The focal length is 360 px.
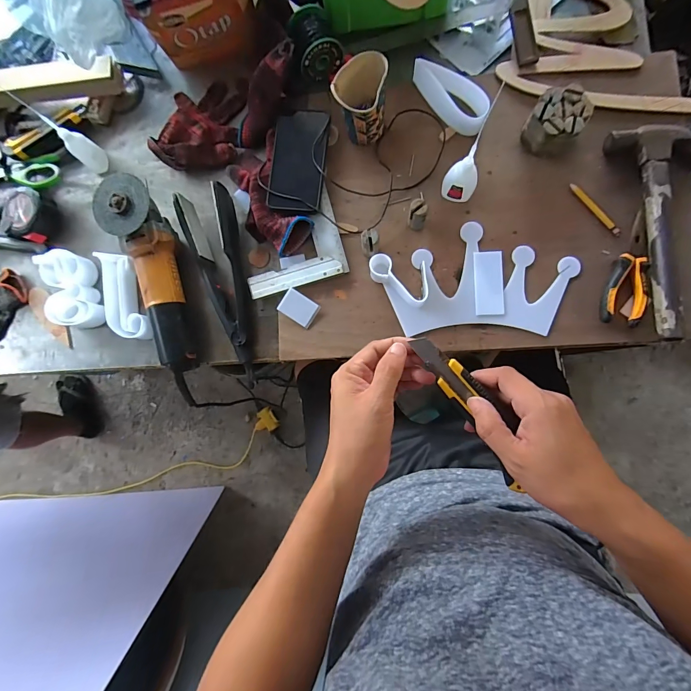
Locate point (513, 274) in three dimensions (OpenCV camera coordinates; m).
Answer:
(0.240, -0.101, 0.517)

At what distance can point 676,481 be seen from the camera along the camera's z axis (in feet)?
3.812

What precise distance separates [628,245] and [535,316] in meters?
0.155

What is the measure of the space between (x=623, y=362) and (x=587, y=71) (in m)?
0.978

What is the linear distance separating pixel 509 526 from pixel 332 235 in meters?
0.429

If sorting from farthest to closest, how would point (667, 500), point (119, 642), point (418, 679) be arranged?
point (667, 500) → point (119, 642) → point (418, 679)

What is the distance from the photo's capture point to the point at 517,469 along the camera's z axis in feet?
0.955

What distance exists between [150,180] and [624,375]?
143.4 cm

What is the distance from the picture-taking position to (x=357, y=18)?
0.569 metres

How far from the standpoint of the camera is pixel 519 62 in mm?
537

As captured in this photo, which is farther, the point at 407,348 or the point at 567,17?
the point at 567,17

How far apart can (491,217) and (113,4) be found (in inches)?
22.90

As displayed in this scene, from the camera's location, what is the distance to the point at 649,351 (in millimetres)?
1175

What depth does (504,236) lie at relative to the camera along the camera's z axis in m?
0.529

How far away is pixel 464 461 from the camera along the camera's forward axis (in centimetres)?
46.4

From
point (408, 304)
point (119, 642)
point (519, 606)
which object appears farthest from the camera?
point (119, 642)

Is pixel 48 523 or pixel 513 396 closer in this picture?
pixel 513 396

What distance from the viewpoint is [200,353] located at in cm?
58.7

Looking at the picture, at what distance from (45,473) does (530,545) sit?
168.7 centimetres

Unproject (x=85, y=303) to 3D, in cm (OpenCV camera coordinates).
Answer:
(-40.5, -6.5, 56.5)

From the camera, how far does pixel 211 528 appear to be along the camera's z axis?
112.8 cm

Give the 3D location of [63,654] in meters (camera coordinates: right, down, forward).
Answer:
(-0.617, 0.677, 0.793)
